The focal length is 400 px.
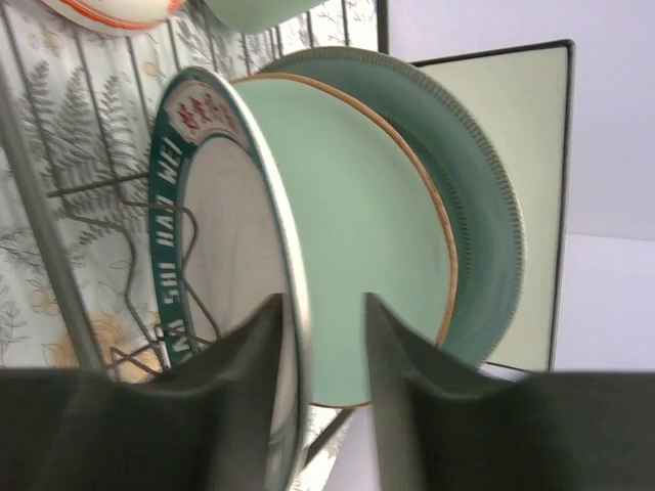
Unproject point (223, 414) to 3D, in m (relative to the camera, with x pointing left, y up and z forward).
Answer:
(0.017, -0.027, 0.066)

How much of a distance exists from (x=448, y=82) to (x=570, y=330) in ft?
1.49

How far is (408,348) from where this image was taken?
9.1cm

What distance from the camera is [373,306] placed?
0.417ft

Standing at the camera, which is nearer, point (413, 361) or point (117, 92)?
point (413, 361)

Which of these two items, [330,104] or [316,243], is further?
[316,243]

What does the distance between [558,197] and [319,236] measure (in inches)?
5.97

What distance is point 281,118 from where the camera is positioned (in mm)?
199

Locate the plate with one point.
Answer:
[220, 235]

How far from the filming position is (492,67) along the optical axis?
9.26 inches

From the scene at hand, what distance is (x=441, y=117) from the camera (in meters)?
0.19

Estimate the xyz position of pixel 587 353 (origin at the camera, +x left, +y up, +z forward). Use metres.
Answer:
(-0.343, -0.137, 0.525)

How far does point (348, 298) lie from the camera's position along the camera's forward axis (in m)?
0.22

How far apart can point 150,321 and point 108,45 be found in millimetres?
182

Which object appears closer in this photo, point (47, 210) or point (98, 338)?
point (47, 210)

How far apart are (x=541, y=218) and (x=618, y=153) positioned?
36.3 centimetres

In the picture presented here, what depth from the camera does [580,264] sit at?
608 mm

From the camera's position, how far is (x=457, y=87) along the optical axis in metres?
0.25
